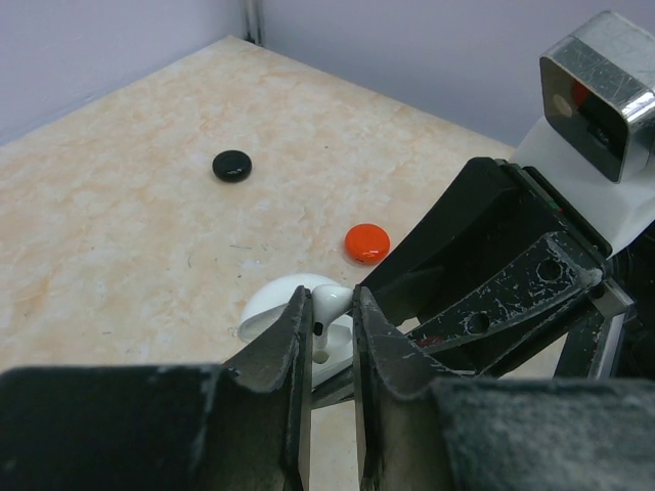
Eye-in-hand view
Is it pixel (293, 451) or pixel (282, 109) that's farther from the camera?
Answer:
pixel (282, 109)
Is it pixel (13, 202) or pixel (110, 20) that's farther from the camera?
Answer:
pixel (110, 20)
Is it pixel (495, 78) or pixel (106, 270) that's farther from the camera?
Answer:
pixel (495, 78)
Camera-to-pixel (279, 142) range?
Answer:
55.9 cm
Measure the straight-line distance from pixel (293, 451) to pixel (279, 142).
Answer:
52.8 cm
